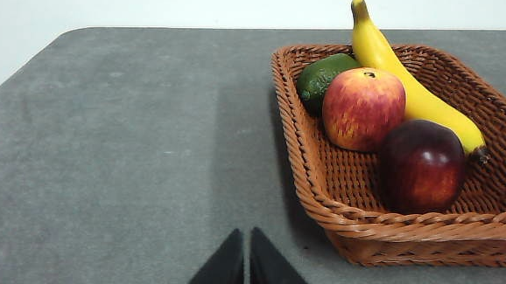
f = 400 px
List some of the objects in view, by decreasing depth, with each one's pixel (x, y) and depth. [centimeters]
green avocado: [312, 83]; 39.1 cm
dark red apple: [361, 106]; 32.5 cm
dark red apple: [423, 162]; 26.2 cm

